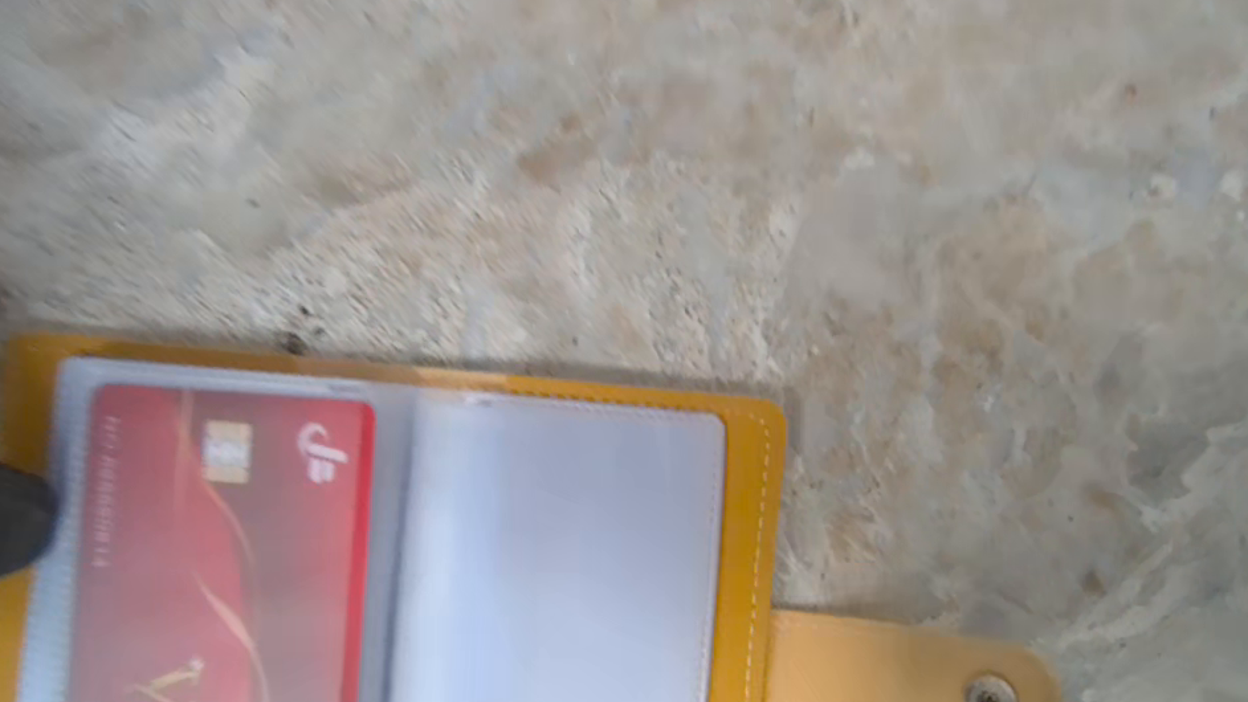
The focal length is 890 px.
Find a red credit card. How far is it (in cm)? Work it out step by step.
Location: (224, 507)
Edge pixels: (73, 622), (359, 641)
Apparent span = sqrt((359 - 73)^2 + (641 - 622)^2) = 287 px
Physical span: about 5.5 cm
Distance = focal length * physical span / apparent span = 890 * 5.5 / 287 = 17.1 cm
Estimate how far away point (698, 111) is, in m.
0.195
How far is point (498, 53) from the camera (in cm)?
19.3
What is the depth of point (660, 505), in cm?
18.9
